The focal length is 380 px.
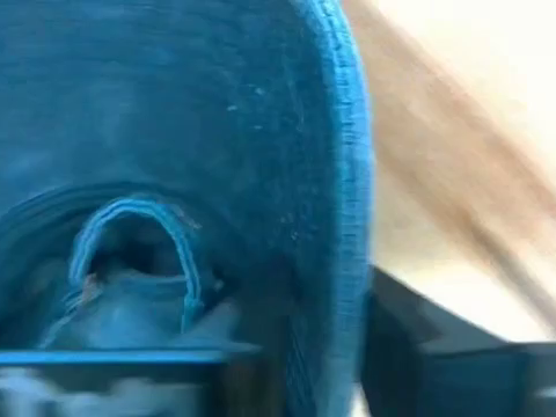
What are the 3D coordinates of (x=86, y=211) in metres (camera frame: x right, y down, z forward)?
(-0.067, 0.001, 0.134)

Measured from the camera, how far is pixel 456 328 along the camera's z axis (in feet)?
0.206

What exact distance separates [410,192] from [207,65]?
0.068 meters

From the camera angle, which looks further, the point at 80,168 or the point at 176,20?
the point at 80,168

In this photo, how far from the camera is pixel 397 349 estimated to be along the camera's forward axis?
0.219 feet

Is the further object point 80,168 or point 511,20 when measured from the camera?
point 80,168

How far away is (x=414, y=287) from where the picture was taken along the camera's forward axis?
0.115m

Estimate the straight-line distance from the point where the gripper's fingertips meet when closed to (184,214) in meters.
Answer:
0.052

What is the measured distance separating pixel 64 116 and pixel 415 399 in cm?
12.4

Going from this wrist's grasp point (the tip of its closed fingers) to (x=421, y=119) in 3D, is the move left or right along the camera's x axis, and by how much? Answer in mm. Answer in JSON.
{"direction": "right", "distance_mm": 24}

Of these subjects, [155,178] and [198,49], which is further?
[155,178]

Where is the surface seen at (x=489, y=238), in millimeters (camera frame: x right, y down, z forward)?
(58, 8, 102)

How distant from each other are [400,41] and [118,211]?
0.337 feet

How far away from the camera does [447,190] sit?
0.329ft

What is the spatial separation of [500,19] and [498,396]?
0.078 meters

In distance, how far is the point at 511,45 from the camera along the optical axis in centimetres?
8.3

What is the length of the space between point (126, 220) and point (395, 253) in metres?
0.090

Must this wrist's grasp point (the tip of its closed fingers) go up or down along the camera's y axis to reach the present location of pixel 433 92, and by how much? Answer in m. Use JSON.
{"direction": "up", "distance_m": 0.047}

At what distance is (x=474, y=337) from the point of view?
60 mm

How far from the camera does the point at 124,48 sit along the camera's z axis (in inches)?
4.34

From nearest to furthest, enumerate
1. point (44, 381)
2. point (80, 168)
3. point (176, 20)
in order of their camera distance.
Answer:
point (44, 381) → point (176, 20) → point (80, 168)

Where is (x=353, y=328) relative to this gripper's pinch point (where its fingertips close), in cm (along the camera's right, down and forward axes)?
(0.4, 0.7, -2.7)

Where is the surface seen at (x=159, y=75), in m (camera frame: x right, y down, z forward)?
(-0.036, -0.040, 0.114)

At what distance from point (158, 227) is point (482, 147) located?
4.02 inches

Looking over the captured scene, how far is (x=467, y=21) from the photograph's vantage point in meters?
0.084

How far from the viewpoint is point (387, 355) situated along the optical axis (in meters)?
0.072

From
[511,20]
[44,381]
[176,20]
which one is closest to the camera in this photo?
[44,381]
